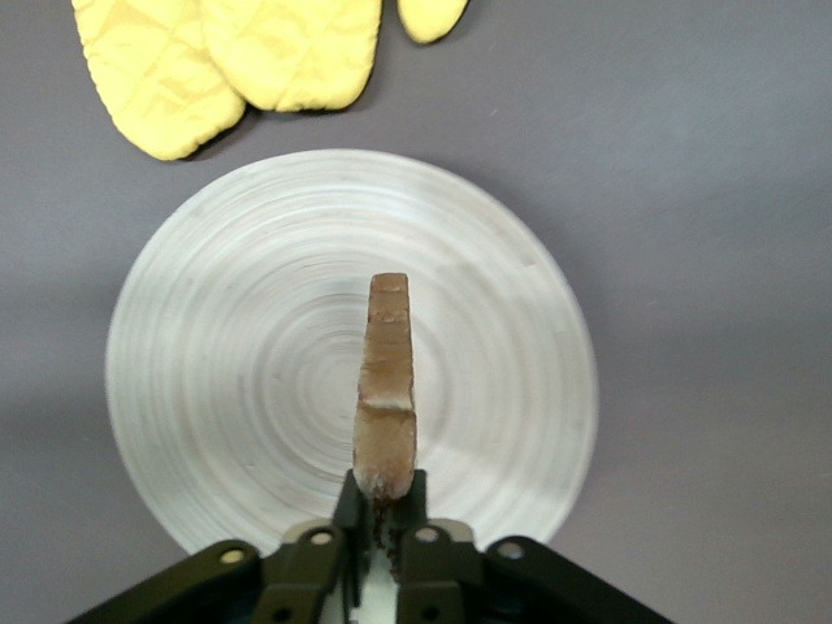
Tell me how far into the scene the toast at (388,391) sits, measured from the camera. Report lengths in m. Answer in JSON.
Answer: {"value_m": 0.135}
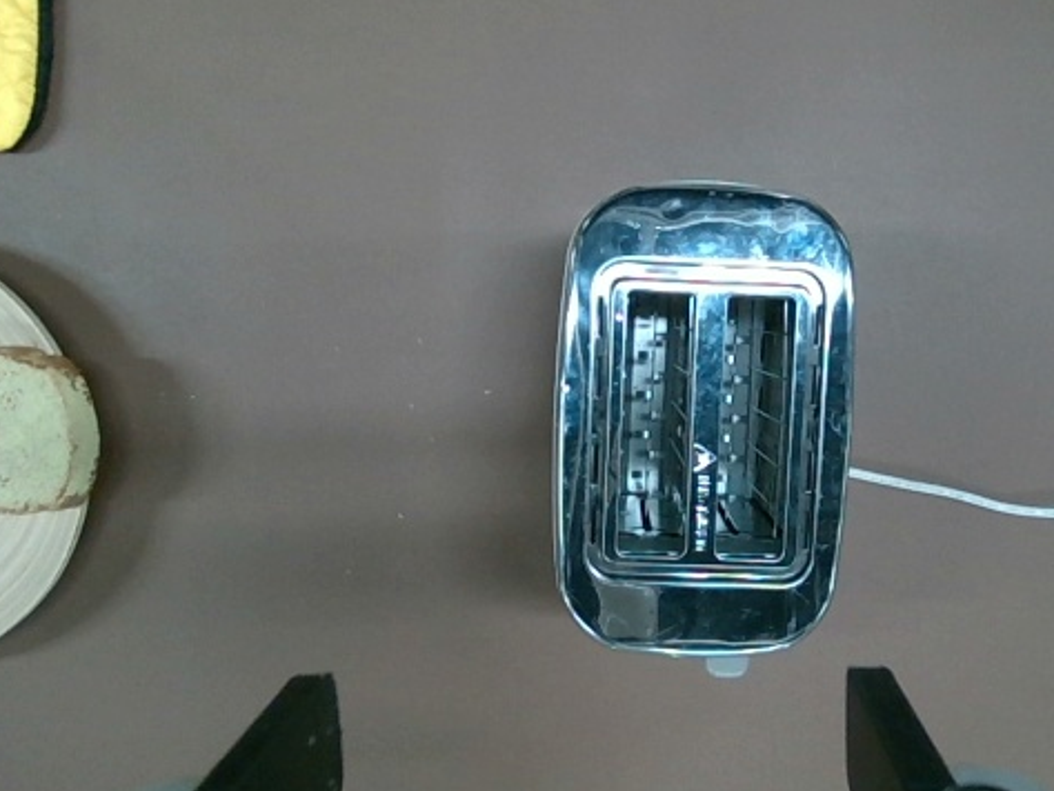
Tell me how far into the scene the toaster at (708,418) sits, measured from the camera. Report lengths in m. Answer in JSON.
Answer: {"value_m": 0.449}
